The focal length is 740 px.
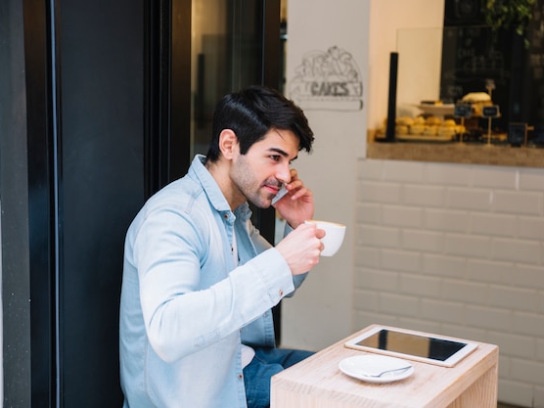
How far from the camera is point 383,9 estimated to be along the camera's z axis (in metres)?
4.22

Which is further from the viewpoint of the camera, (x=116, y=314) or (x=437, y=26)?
(x=437, y=26)

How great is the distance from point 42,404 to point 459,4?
11.4ft

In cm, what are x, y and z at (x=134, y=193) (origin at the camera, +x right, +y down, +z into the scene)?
(-38, -3, 204)

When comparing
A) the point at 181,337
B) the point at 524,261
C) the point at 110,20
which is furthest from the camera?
the point at 524,261

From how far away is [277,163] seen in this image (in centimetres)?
197

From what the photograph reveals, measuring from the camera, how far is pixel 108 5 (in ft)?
6.24

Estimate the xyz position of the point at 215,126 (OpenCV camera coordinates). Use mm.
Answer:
(-155, -213, 2046)

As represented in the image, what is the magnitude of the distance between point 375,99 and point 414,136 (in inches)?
12.2

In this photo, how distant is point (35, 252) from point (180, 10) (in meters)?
0.82

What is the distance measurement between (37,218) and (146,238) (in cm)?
27

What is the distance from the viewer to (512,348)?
3851mm

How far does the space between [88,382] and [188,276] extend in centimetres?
53

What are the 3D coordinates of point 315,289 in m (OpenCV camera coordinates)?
(0.26, 0.51, 4.40)

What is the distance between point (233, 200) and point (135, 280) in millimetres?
361

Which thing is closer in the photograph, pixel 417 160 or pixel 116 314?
pixel 116 314

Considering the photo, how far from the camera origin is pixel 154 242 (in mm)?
1702

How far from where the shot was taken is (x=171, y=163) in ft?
7.01

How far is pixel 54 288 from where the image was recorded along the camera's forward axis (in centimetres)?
184

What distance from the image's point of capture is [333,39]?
13.8 feet

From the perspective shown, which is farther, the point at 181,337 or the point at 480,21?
the point at 480,21

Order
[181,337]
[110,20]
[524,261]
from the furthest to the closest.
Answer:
[524,261]
[110,20]
[181,337]

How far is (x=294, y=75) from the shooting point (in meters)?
4.35
